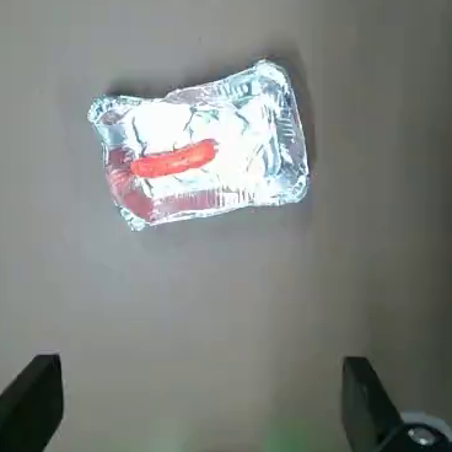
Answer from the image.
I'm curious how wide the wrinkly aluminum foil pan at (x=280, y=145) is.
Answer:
About 0.147 m across.
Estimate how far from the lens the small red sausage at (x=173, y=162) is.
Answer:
The small red sausage at (x=173, y=162) sits about 0.564 m away.
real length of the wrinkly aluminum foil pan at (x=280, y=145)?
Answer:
Approximately 0.227 m.
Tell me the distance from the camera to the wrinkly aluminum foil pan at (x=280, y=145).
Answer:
The camera is 0.554 m from the wrinkly aluminum foil pan at (x=280, y=145).
